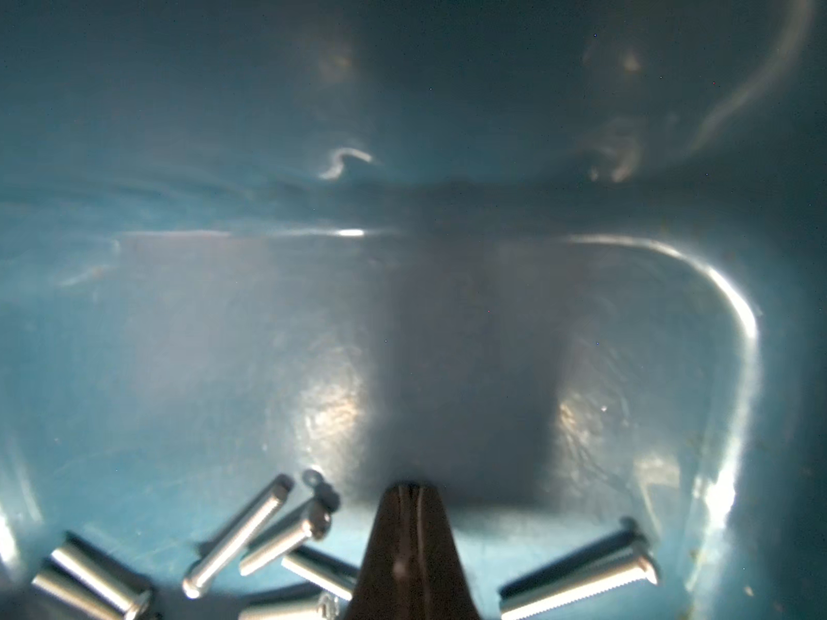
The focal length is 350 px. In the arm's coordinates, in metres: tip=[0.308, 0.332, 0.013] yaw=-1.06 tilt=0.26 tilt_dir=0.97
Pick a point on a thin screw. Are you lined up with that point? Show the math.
Thin screw: pixel (198, 579)
Spot straight below the gripper: (421, 506)
Error right in the picture ≈ -0.070 m
Error up in the picture ≈ -0.032 m
Picture right, in the arm's axes = (cos(yaw), sin(yaw)) = (cos(-1.06), sin(-1.06)) = (0.489, -0.872)
Picture up, in the arm's axes = (-sin(yaw), cos(yaw)) = (0.872, 0.489)
Move = error right × picture right + error up × picture up = -0.070 × (0.489, -0.872) + (-0.032) × (0.872, 0.489) = (-0.062, 0.045) m
New position = tip + move = (0.308, 0.332) + (-0.062, 0.045) = (0.246, 0.377) m
Length of the move = √((-0.062)² + 0.045²) = 0.077 m
Lined up (within 0.02 m)? 0.077 ≥ 0.02, so no
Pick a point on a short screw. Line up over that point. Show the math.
Short screw: pixel (49, 582)
Spot straight below the gripper: (421, 506)
Error right in the picture ≈ -0.126 m
Error up in the picture ≈ -0.041 m
Picture right, in the arm's axes = (cos(yaw), sin(yaw)) = (cos(-1.06), sin(-1.06)) = (0.489, -0.872)
Picture up, in the arm's axes = (-sin(yaw), cos(yaw)) = (0.872, 0.489)
Move = error right × picture right + error up × picture up = -0.126 × (0.489, -0.872) + (-0.041) × (0.872, 0.489) = (-0.097, 0.090) m
New position = tip + move = (0.308, 0.332) + (-0.097, 0.090) = (0.211, 0.422) m
Length of the move = √((-0.097)² + 0.090²) = 0.132 m
Lined up before moving (within 0.02 m)? 0.132 ≥ 0.02, so no
